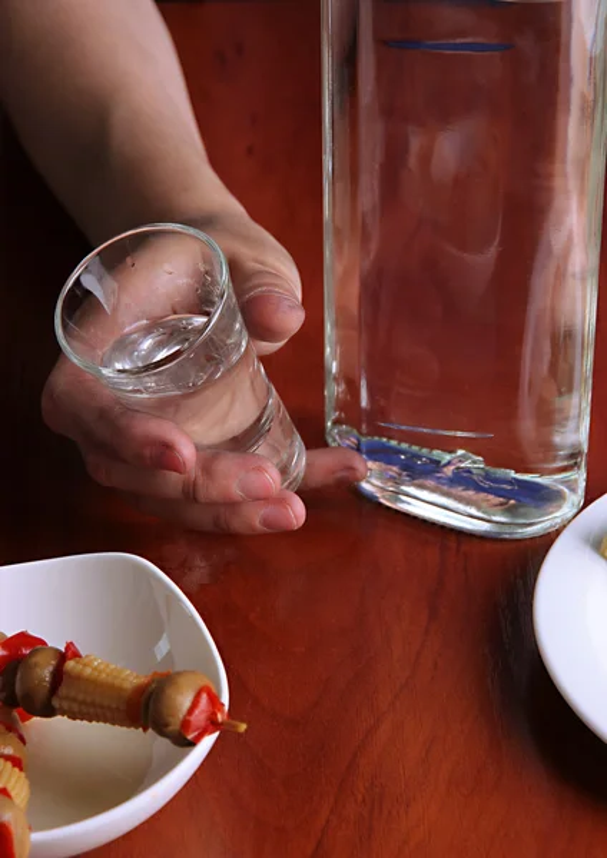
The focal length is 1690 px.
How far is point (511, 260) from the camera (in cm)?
59.5
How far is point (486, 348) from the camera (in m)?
0.610
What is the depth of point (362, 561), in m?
0.614
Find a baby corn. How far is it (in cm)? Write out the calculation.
Pixel: (99, 692)
Endpoints: (60, 685), (139, 699)
Size in the image = √((139 - 60)² + (699 - 685)²) = 80 px
Real size ≈ 2.3 cm
Depth = focal length × real size / size in the image = 1690 × 2.3 / 80 = 48.6 cm
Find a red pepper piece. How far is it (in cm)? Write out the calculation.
Pixel: (204, 715)
Endpoints: (192, 741), (214, 691)
Size in the image = √((214 - 192)² + (741 - 691)²) = 55 px
Real size ≈ 1.5 cm
Depth = focal length × real size / size in the image = 1690 × 1.5 / 55 = 46.1 cm
